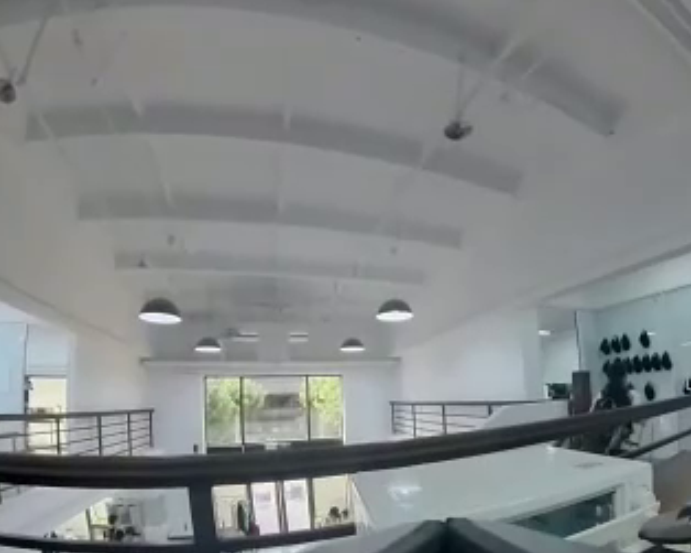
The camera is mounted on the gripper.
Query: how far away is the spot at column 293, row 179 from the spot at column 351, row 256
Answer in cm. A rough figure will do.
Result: It comes to 185 centimeters.
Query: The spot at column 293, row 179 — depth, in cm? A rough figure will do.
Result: Maybe 410 centimeters.
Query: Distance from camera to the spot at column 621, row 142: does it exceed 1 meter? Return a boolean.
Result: true
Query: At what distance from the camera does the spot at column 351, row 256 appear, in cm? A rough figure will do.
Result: I'd estimate 559 centimeters.
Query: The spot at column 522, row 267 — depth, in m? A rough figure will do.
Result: Looks like 3.63 meters.
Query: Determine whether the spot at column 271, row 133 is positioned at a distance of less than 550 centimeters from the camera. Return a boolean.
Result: true
